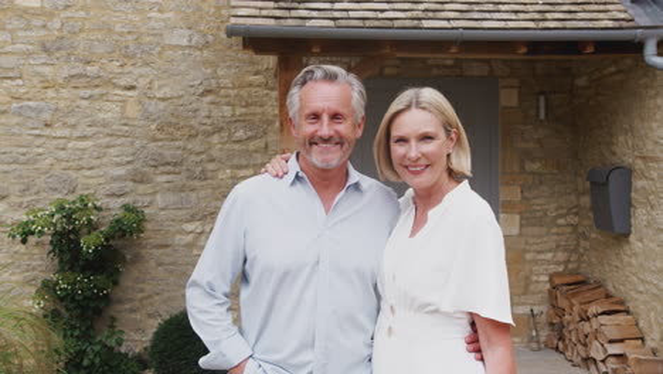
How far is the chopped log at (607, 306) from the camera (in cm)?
541.8
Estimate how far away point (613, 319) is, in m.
5.246
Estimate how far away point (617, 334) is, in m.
5.152
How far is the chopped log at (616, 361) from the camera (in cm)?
508.2
